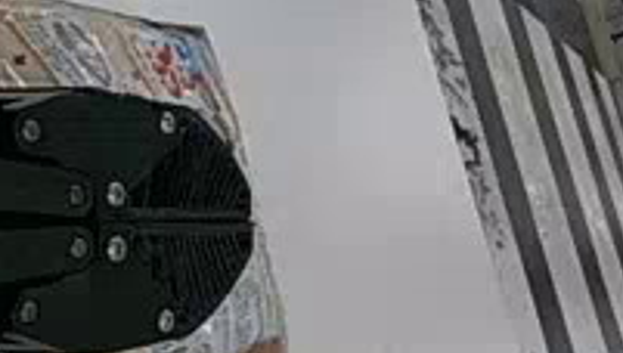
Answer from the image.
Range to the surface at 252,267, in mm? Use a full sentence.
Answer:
The surface at 252,267 sits 303 mm from the camera.
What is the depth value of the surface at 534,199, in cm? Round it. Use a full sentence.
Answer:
Measured from the camera, the surface at 534,199 is 316 cm away.
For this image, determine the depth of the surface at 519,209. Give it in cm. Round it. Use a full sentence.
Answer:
Along the camera's viewing axis, the surface at 519,209 is 293 cm out.
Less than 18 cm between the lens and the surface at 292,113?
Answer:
No
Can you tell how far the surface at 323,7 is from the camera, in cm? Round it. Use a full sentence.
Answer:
The range from the camera to the surface at 323,7 is 53 cm.
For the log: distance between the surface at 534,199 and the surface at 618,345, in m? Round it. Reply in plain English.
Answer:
Straight-line distance, the surface at 534,199 to the surface at 618,345: 1.12 m.
